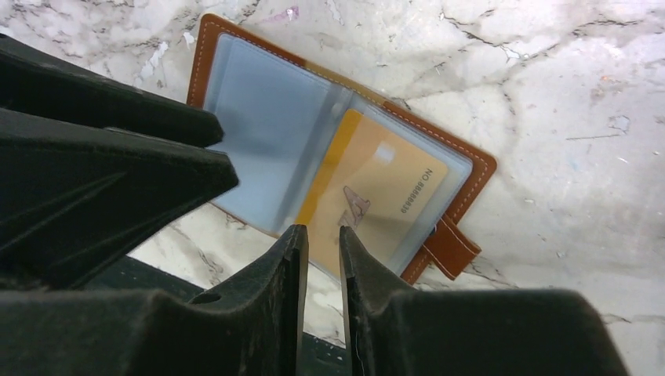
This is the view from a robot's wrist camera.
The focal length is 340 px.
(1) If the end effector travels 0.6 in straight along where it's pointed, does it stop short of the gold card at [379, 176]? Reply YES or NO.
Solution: YES.
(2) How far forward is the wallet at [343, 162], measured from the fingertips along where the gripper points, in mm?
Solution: Along where the gripper points, the separation between its tips and the wallet at [343, 162] is 40 mm.
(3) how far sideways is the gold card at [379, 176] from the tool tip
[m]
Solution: Measured left/right from the fingertips, the gold card at [379, 176] sits 0.027 m to the right.
